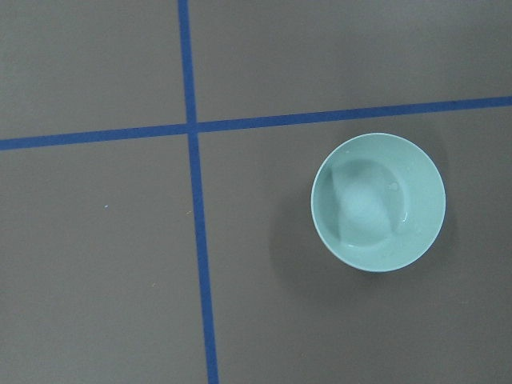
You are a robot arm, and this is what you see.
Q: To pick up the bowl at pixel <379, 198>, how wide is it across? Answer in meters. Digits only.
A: 0.117
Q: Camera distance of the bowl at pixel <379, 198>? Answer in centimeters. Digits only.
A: 33.9
